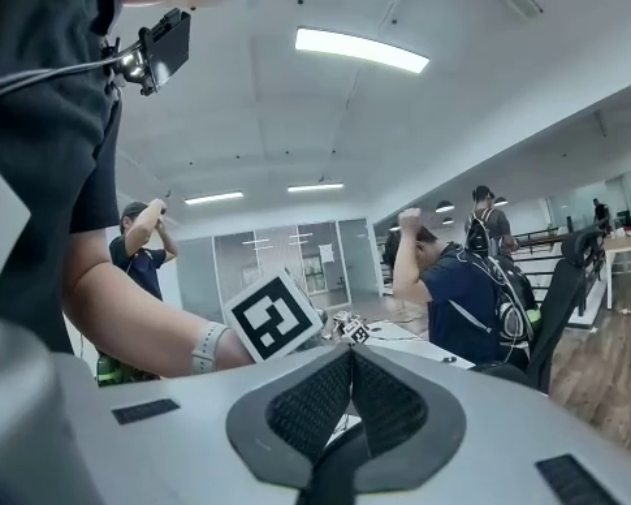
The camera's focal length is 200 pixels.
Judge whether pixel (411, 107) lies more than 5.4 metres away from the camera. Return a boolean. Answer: False
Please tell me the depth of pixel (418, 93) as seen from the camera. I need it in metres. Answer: About 2.318 metres
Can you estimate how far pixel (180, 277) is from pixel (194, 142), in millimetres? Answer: About 3150 millimetres
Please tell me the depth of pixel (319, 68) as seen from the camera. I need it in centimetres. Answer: About 204.2 centimetres
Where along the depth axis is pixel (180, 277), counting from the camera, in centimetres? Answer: About 456.0 centimetres
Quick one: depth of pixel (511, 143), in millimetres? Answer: About 1401 millimetres
